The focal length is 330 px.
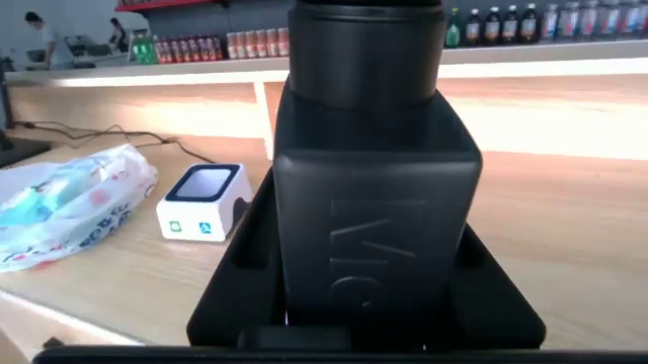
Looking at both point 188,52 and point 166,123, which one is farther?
point 188,52

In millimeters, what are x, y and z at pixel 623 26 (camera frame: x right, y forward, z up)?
(1379, 1527, 731)

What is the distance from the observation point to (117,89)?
88.9 centimetres

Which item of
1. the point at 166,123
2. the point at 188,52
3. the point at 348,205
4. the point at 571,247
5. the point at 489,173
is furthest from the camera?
the point at 188,52

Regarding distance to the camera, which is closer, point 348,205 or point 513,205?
point 348,205

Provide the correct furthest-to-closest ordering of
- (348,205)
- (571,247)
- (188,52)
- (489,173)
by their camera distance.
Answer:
(188,52) > (489,173) > (571,247) > (348,205)

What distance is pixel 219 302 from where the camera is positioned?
0.229 feet

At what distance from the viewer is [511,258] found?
0.376 meters

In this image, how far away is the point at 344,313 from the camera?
0.252 feet

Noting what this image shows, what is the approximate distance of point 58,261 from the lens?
44.9cm

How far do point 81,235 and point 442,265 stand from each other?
52.8cm

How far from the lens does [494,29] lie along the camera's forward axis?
5.693 ft

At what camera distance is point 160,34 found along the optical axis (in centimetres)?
262.6

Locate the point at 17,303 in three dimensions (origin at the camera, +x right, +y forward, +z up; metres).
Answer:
(-0.353, 0.382, -0.137)

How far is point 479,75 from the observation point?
1.642ft

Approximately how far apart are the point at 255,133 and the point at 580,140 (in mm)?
626

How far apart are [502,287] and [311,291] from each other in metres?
0.044

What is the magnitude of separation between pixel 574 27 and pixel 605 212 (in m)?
1.637

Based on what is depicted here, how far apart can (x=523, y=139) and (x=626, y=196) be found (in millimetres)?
164

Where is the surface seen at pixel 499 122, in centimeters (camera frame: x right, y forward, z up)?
(30.2, 56.8, 10.6)

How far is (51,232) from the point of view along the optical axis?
1.375ft

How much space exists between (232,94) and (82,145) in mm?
504

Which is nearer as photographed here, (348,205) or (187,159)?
(348,205)
